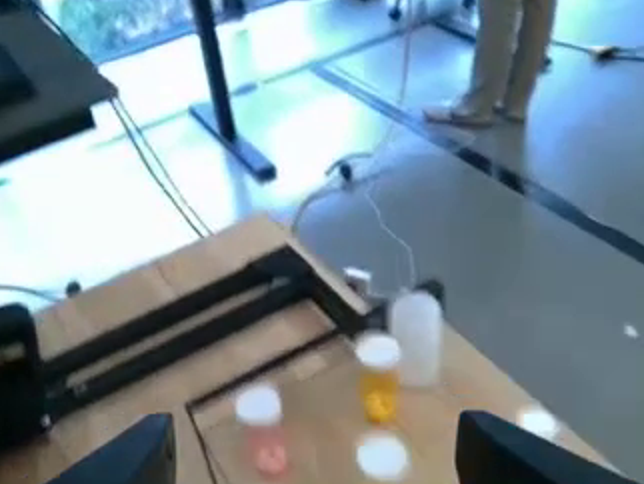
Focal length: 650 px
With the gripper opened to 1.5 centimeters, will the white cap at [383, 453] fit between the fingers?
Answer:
Nope.
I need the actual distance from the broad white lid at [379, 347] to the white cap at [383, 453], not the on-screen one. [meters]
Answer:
0.075 meters.
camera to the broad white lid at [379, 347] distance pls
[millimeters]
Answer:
386 millimeters.
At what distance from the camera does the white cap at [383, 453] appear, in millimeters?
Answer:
334 millimeters.
